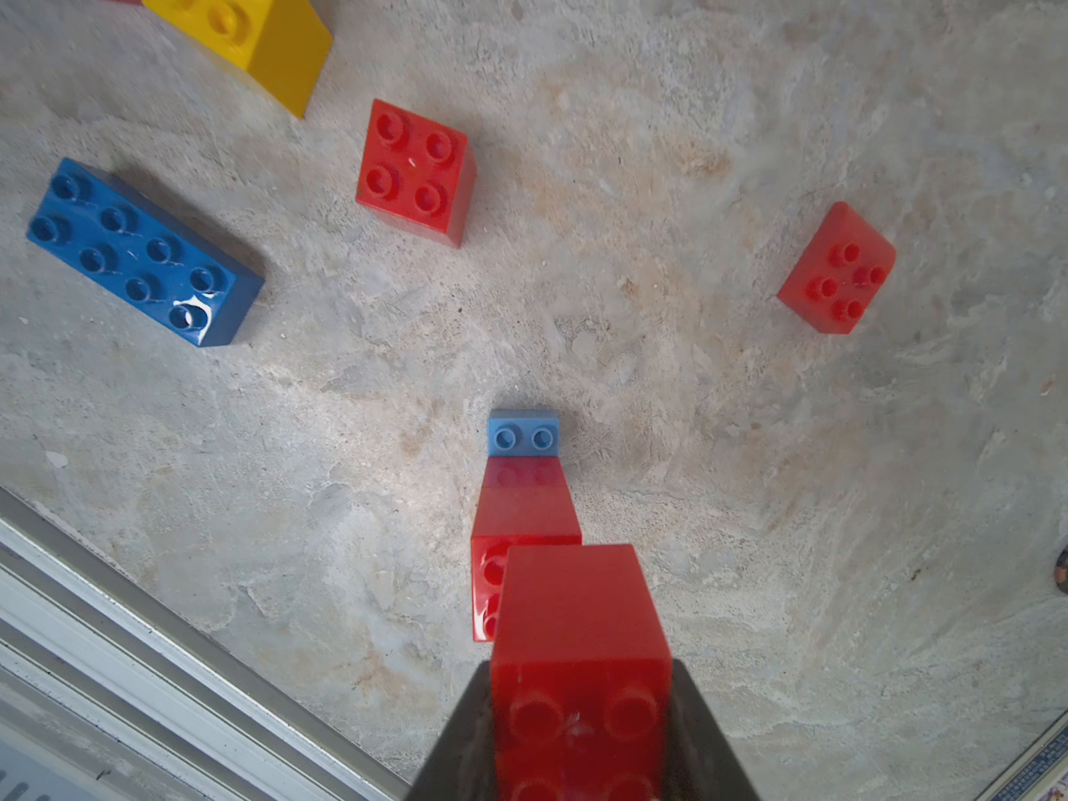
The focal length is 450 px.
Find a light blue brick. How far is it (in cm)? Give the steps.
Location: (523, 430)
Endpoints: (487, 433), (558, 433)
Size in pixels = 558 - 487 = 71 px
Physical size ~ 3.1 cm
Distance from the camera = focal length * physical size / size in pixels = 450 * 3.1 / 71 = 19.6 cm
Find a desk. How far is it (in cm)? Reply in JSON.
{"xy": [754, 430], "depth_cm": 23.4}
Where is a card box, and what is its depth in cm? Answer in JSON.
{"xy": [1059, 770], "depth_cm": 29.3}
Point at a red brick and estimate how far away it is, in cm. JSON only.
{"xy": [581, 624], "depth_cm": 8.5}
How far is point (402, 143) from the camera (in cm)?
15.2
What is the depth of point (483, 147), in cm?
19.1
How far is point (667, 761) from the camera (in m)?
0.081
